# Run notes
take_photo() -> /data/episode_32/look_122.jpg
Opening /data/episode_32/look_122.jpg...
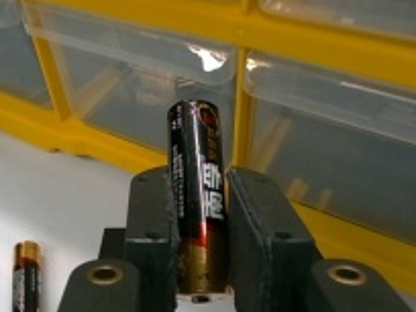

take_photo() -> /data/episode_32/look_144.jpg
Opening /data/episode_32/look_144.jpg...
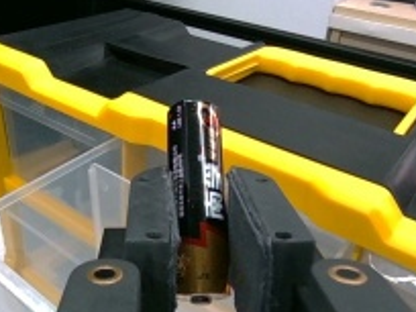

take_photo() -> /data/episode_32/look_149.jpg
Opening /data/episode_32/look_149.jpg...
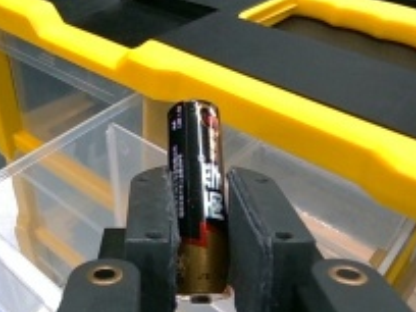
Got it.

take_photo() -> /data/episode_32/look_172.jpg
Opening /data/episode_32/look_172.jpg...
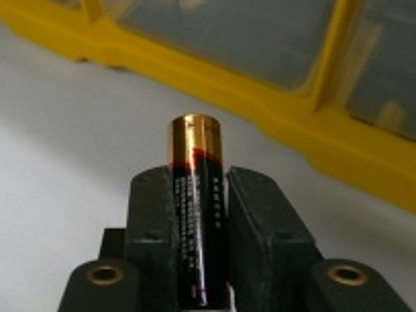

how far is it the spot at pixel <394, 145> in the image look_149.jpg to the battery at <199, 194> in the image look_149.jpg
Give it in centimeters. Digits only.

7

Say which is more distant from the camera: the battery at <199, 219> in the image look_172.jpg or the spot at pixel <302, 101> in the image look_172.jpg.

spot at pixel <302, 101> in the image look_172.jpg

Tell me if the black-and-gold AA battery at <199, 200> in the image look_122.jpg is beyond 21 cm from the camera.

no

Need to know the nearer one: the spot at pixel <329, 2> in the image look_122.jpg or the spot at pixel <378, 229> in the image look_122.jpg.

spot at pixel <329, 2> in the image look_122.jpg

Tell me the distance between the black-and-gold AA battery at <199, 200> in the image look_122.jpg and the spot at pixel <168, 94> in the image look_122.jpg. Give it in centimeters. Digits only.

14

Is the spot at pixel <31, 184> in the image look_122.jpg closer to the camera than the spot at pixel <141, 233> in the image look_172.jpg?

no

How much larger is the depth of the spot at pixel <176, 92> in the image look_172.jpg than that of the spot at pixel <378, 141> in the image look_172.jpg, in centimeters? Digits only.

5

